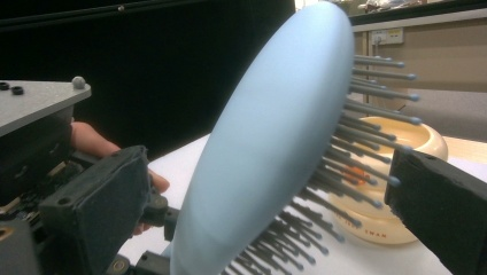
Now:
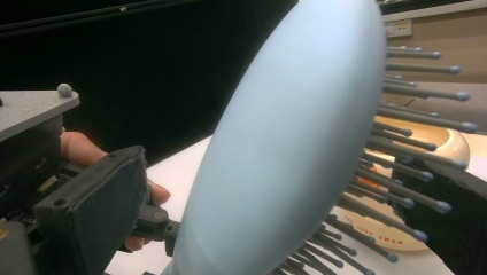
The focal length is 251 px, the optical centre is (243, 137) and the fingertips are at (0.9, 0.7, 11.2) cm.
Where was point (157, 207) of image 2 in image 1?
[158, 195]
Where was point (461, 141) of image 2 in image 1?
[440, 142]
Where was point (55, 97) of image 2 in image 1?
[70, 89]
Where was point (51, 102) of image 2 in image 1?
[66, 93]
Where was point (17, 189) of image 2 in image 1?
[32, 172]
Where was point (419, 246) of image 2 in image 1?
[402, 240]
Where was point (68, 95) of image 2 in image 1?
[81, 87]
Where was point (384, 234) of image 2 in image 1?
[369, 228]
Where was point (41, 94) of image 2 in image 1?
[58, 85]
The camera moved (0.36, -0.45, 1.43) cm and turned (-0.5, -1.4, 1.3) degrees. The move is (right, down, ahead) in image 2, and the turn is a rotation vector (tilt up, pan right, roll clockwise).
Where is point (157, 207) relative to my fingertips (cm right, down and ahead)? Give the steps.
Same point in image 1: (158, 195)
Lens distortion: small
With the camera's turn undone = (158, 195) rotated by (0.5, 1.4, -1.3) degrees = (166, 194)
Parallax in y = 194 − 207 = -13 px
Pixels from centre = 194 − 137 = 57 px
Depth = (focal length × move down − pixels from centre × move ahead) / parallax = (251 × (-0.45) − 57 × 1.43) / (-13) = (-112.95 − 81.51) / (-13) = -194.46 / (-13) = 15.0 cm
Right of the camera = (x − centre x) × depth / focal length = (157 − 243) × 15.0 / 251 = -5.1 cm
Down from the camera = (y − centre y) × depth / focal length = (207 − 137) × 15.0 / 251 = 4.2 cm
From the fingertips = (right, down, depth) − fingertips = (-5.1, 4.2, 15.0) − (0.9, 0.7, 11.2) = (-6.0, 3.5, 3.8) cm
Would closing now pinch that exact spot? no
